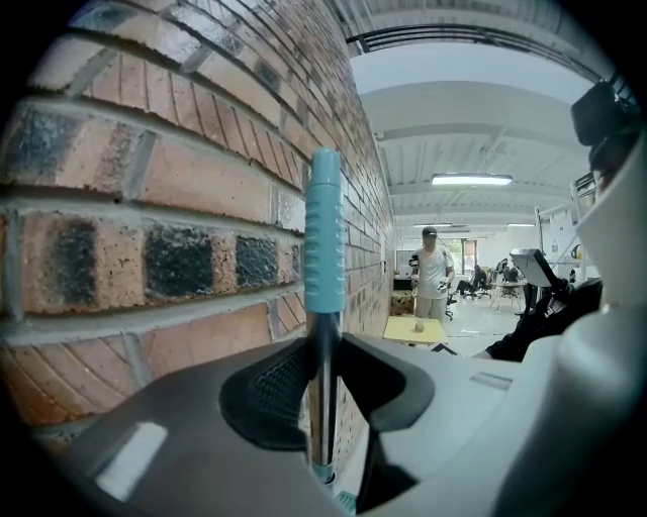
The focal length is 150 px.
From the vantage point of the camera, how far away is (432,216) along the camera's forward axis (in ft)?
12.135

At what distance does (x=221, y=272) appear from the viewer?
4.06 inches

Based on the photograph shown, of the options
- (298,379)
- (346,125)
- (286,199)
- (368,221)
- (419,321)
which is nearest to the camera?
(298,379)

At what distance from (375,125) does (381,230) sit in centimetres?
83.2

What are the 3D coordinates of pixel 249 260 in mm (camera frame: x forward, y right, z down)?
(126, -65, 1)

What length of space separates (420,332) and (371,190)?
4.669 ft

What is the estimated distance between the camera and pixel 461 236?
341.9 centimetres

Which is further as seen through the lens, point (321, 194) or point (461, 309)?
point (461, 309)

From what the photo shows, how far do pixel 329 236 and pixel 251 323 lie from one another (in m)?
0.104

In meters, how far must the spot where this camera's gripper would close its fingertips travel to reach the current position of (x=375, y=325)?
0.863

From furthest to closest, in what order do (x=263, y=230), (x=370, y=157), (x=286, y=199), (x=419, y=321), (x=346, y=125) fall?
(x=419, y=321) > (x=370, y=157) > (x=346, y=125) > (x=286, y=199) > (x=263, y=230)

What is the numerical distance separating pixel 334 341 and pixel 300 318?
113 millimetres

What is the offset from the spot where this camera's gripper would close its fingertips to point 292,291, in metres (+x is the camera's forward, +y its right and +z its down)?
(0.068, -0.044, -0.014)

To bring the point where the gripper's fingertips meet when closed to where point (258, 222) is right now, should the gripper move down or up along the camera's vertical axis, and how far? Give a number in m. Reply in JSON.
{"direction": "up", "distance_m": 0.087}

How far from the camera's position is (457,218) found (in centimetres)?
340.5

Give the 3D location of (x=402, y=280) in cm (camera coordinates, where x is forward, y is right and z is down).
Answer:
(289.4, 164.1, 44.6)

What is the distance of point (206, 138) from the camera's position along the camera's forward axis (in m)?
0.079

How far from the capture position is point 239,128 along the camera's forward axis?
100mm

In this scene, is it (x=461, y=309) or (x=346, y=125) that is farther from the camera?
(x=461, y=309)

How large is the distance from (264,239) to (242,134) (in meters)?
0.101

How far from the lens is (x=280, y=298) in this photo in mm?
160

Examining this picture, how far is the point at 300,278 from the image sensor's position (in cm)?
19.3

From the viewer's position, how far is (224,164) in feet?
0.315

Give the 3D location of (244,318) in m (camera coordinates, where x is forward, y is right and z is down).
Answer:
(0.116, -0.067, 0.051)

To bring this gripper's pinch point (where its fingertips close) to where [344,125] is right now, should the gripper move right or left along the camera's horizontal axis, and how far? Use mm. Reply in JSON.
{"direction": "right", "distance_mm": 56}

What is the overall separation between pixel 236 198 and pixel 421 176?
312.9cm

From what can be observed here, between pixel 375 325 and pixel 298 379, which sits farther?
pixel 375 325
